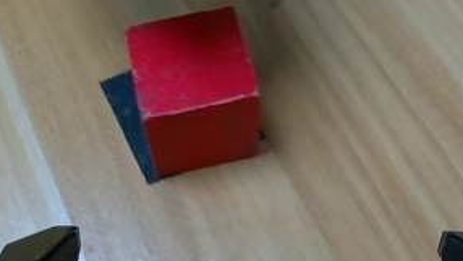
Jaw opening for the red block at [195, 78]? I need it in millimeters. A grasp on the red block at [195, 78] requires a jaw opening of about 41 mm.
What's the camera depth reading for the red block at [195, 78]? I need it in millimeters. Seen from the camera, the red block at [195, 78] lies at a depth of 215 mm.
